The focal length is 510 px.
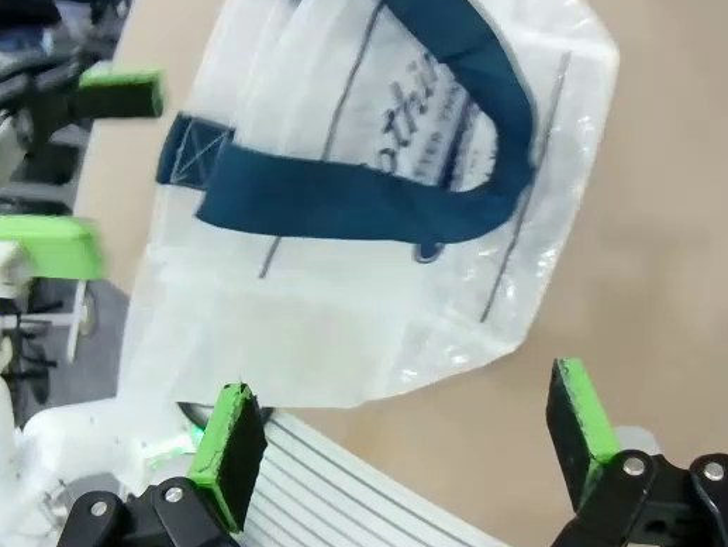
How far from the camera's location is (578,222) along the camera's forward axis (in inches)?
13.88

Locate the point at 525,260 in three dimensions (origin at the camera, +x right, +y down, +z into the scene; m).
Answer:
(0.122, -0.010, 0.372)

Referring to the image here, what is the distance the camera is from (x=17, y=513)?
1.782 feet

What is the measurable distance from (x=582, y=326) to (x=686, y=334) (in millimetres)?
79

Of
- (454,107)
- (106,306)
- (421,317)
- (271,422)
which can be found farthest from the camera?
(106,306)

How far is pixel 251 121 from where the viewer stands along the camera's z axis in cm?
21.6

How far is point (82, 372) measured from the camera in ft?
7.99

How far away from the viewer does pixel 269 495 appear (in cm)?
71.7

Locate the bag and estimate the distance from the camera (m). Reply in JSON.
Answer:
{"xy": [376, 199], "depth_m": 0.260}

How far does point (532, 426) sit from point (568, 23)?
0.32 m

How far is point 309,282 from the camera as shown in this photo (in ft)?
0.99

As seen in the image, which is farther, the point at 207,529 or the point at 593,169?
the point at 593,169

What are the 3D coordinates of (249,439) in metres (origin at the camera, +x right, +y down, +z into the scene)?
(-0.028, 0.041, 0.121)

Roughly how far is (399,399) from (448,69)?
273mm

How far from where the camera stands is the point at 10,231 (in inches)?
5.52

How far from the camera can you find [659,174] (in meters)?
0.32

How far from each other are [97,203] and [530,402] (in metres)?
0.64

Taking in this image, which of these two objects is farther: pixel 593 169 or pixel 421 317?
pixel 421 317
